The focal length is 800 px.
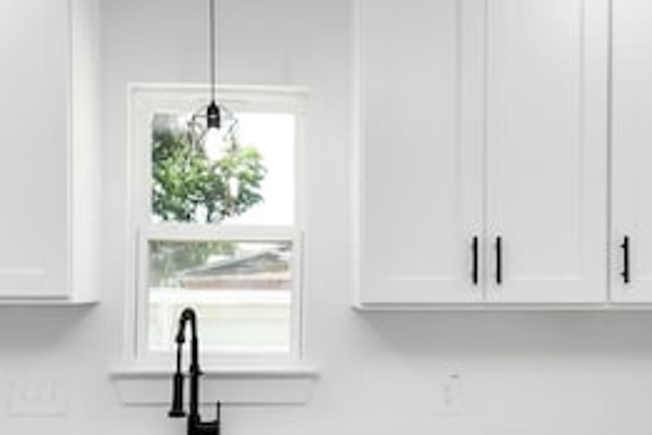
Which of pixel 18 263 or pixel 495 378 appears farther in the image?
pixel 495 378

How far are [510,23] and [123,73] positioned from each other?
1.19 meters

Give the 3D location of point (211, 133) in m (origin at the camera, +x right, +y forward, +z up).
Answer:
(-0.34, 2.40, 0.24)

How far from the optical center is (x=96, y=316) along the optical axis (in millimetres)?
2461

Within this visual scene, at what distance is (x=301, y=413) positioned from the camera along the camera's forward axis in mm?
2463

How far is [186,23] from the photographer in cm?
256

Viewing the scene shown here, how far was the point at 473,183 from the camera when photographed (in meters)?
2.19

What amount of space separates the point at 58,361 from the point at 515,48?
163 centimetres

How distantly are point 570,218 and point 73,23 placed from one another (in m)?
1.46

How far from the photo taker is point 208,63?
8.40 ft

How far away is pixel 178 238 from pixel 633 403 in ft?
5.01

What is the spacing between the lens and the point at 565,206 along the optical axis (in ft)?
7.19

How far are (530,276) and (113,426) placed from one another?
4.36ft

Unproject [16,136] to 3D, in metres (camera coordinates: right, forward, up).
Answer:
(-0.83, 2.13, 0.21)

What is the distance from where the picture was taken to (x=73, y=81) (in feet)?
7.24

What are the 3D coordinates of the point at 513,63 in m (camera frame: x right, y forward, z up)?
(0.51, 2.21, 0.41)

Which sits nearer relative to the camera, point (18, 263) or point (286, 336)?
point (18, 263)

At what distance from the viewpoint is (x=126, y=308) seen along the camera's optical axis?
2.48 meters

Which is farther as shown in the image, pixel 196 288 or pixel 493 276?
pixel 196 288

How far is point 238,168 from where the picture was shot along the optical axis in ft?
8.49

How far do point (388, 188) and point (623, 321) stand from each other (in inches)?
36.7
